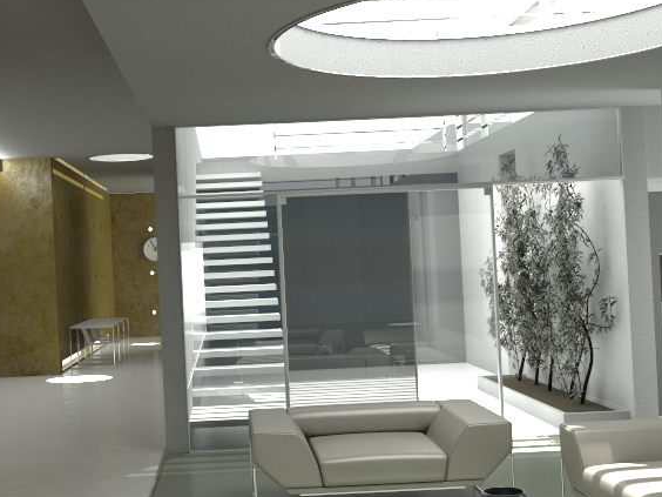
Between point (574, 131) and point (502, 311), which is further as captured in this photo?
point (502, 311)

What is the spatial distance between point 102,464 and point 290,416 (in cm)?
223

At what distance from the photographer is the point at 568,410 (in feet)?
30.7

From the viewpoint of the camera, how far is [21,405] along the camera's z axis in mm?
11905

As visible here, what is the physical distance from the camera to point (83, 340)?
714 inches

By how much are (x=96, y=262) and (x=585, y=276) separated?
43.3ft

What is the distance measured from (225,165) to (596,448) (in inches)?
163

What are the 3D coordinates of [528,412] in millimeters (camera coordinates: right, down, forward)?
(1848, 1546, 9995)

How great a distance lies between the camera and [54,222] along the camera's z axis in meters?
15.6

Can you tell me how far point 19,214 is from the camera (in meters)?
15.4

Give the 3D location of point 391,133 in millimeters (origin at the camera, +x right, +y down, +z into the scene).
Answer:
(496, -956, 8746)

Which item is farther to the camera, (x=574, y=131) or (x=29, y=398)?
(x=29, y=398)

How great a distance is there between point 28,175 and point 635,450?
464 inches

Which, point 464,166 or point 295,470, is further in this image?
point 464,166

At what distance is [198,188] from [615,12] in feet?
11.8

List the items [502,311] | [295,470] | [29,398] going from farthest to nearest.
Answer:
[29,398] → [502,311] → [295,470]

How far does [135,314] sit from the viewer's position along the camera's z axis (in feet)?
76.7

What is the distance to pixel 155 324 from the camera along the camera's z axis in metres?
23.4

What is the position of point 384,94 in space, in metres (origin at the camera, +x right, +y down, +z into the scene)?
(0.38, -1.10, 7.56)

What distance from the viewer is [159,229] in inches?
336

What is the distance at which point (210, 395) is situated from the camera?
856 cm

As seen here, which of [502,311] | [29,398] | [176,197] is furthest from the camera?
[29,398]

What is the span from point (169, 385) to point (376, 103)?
9.32ft
